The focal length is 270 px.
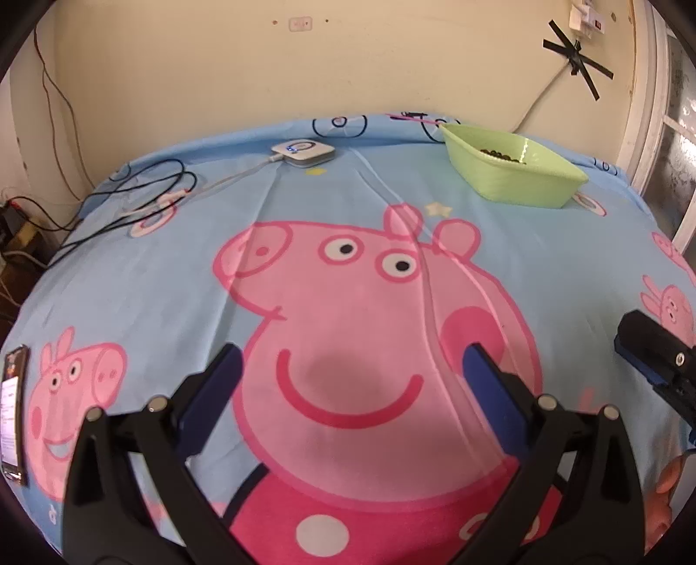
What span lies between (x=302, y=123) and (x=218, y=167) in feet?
0.458

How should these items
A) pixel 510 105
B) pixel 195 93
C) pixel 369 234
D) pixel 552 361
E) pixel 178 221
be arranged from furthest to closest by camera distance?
1. pixel 510 105
2. pixel 195 93
3. pixel 178 221
4. pixel 369 234
5. pixel 552 361

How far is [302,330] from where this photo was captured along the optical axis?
151mm

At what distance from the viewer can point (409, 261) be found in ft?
0.617

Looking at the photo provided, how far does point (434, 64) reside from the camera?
303mm

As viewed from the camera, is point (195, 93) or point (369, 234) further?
point (195, 93)

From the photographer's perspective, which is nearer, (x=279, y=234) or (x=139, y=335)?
(x=139, y=335)

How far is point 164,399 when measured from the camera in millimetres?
61

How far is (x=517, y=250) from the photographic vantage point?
0.639 ft

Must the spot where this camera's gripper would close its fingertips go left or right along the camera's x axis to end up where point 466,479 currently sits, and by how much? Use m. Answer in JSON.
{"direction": "right", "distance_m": 0.053}

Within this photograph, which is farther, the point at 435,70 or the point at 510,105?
the point at 510,105

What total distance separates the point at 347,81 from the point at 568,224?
358mm

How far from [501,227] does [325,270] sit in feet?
0.543

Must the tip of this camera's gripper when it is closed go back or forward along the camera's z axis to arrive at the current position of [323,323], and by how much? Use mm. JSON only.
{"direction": "forward", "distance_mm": 24}

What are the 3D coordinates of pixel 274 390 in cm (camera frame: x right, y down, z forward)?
(-3.9, 5.8, 12.5)

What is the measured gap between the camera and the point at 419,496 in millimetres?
85

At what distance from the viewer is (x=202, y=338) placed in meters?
0.145

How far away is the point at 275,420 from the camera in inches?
4.47

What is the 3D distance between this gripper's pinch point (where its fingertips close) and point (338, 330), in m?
0.022

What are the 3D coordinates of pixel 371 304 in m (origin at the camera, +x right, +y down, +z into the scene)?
(0.013, 0.016, 0.163)

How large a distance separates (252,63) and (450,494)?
501mm

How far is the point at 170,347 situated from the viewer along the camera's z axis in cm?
13.9

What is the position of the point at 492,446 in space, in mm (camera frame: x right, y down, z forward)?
(68, 81, 97)

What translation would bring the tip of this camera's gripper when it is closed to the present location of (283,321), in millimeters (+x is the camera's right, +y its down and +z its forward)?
(-40, -8, 25)

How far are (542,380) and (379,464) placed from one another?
0.331 feet

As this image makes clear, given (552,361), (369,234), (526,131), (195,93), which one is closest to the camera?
(552,361)

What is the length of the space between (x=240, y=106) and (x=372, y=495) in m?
0.476
